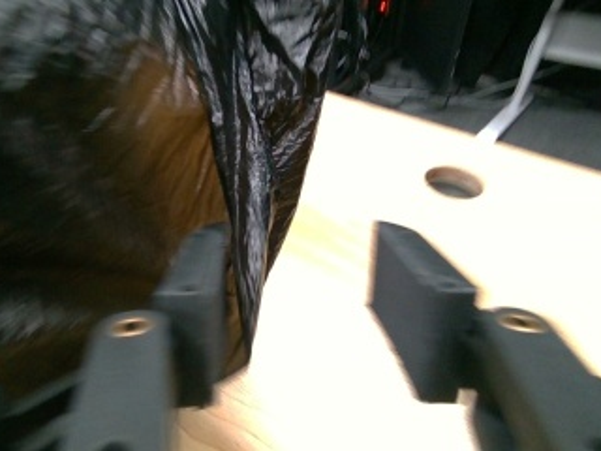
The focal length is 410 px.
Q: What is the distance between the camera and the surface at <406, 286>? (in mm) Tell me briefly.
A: The surface at <406, 286> sits about 82 mm away.
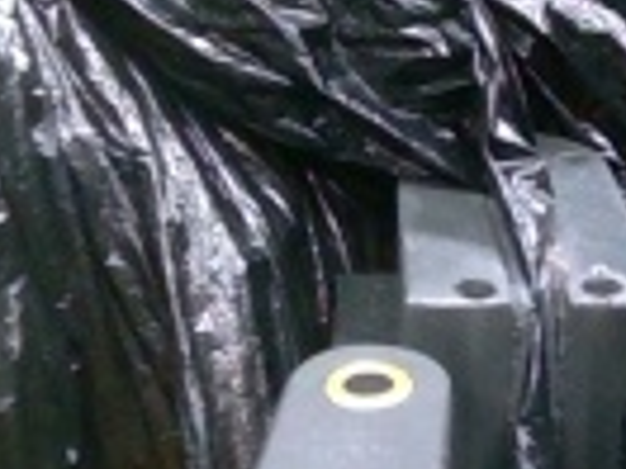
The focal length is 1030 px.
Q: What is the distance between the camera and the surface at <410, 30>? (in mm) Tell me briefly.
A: The surface at <410, 30> sits about 110 mm away.
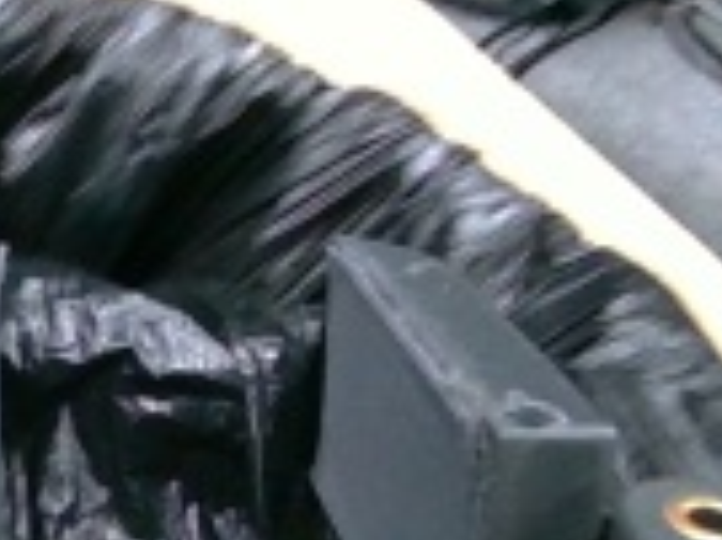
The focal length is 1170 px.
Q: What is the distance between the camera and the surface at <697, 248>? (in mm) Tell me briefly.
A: The surface at <697, 248> sits about 521 mm away.
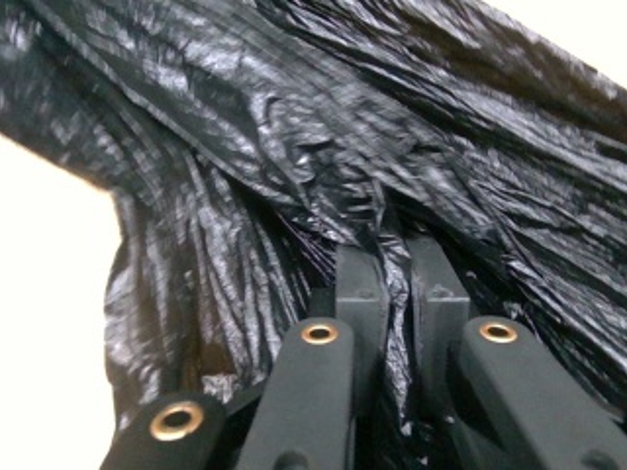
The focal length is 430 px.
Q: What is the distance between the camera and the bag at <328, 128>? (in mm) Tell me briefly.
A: The bag at <328, 128> sits about 130 mm away.
